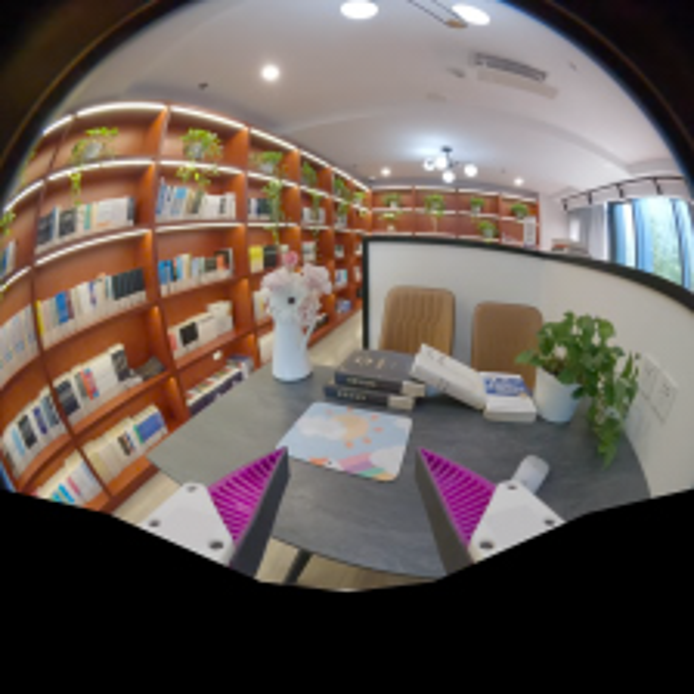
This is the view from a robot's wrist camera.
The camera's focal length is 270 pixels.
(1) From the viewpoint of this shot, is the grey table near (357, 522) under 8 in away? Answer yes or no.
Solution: No
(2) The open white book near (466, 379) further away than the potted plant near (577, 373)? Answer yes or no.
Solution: Yes
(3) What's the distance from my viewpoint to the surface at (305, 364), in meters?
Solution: It's 0.806 m away.
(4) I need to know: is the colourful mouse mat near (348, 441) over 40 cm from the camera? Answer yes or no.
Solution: Yes
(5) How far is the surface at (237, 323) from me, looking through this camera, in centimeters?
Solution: Roughly 213.1 cm.
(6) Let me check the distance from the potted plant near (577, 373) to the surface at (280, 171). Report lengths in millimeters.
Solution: Close to 2740 mm.
